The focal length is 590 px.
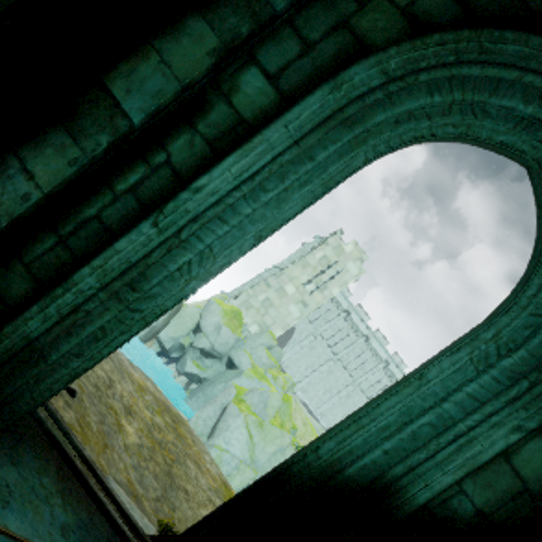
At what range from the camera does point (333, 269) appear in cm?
6015

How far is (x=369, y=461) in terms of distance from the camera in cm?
384

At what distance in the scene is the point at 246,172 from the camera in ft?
12.2

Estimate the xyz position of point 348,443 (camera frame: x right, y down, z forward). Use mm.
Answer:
(474, 1113, 3944)

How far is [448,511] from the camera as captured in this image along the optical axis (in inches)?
147

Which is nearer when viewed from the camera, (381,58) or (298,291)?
(381,58)

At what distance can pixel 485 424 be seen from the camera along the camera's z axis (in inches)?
150

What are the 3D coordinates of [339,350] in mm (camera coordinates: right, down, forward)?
(7590, 9564, 73086)

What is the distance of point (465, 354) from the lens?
13.4ft

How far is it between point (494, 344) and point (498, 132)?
1335 mm

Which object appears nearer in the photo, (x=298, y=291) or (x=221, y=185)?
(x=221, y=185)

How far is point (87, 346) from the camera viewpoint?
148 inches

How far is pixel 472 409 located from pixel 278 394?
3661cm

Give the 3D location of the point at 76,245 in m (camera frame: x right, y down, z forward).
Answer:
(-1.21, -0.16, 3.55)

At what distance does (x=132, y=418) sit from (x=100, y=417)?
2.12 m

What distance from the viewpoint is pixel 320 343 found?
72.8 m

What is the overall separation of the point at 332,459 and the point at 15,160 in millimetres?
2744

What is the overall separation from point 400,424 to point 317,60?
2.31 metres

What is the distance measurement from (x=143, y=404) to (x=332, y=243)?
4819cm

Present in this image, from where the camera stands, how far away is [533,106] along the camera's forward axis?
4.05m
